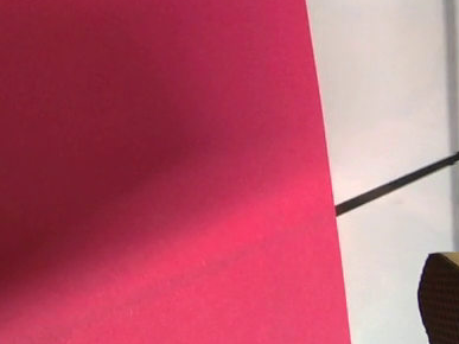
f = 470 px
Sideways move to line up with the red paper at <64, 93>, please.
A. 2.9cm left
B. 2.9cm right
A. 2.9cm left
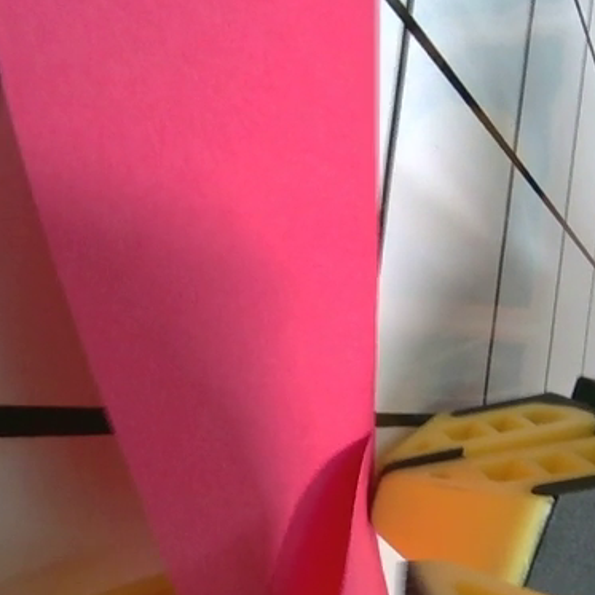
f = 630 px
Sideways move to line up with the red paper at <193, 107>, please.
1.7cm left
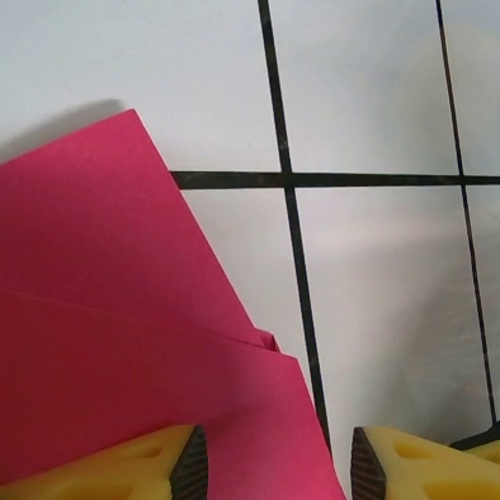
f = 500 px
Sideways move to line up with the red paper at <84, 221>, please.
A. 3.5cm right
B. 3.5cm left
B. 3.5cm left
